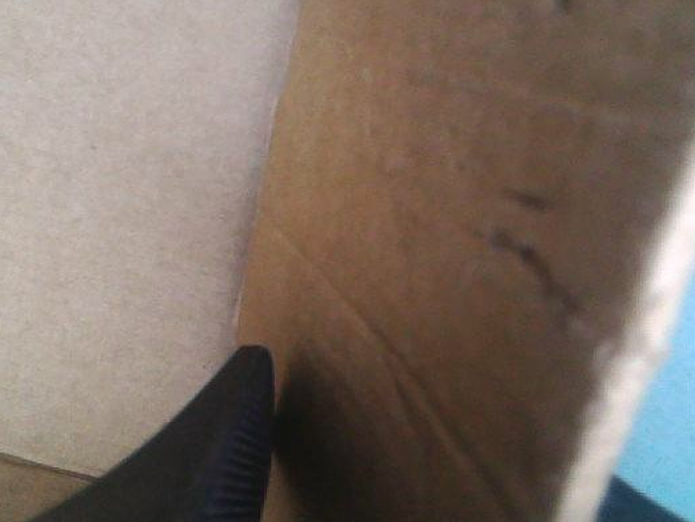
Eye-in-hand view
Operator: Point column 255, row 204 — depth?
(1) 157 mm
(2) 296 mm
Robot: (1)
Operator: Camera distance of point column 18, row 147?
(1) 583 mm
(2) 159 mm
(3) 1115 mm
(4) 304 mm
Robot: (2)
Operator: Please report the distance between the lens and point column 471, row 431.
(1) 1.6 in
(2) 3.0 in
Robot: (2)
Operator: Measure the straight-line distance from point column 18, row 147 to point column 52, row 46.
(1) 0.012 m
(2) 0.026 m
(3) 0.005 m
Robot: (2)
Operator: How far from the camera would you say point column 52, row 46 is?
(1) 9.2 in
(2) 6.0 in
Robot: (2)
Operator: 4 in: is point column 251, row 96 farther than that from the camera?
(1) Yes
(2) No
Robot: (1)
